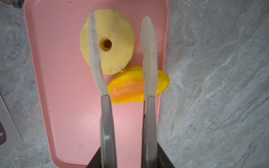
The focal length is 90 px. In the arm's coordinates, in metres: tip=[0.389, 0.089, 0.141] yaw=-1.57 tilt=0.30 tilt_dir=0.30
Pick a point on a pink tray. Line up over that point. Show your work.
Pink tray: at (65, 73)
Going straight down, the gripper lands at: (133, 105)
Offset right in the picture ≈ -0.150 m
Offset up in the picture ≈ 0.066 m
Picture right, in the arm's axes = (cos(yaw), sin(yaw)) = (cos(-1.57), sin(-1.57)) = (0.001, -1.000)
Picture up, in the arm's axes = (-sin(yaw), cos(yaw)) = (1.000, 0.001)
Move = offset right × picture right + offset up × picture up = -0.150 × (0.001, -1.000) + 0.066 × (1.000, 0.001) = (0.066, 0.150) m
New position = tip + move = (0.389, 0.089) + (0.066, 0.150) = (0.455, 0.239) m
Length of the move = √(0.066² + 0.150²) = 0.164 m
Lined up to begin with (within 0.02 m)? 0.164 ≥ 0.02, so no
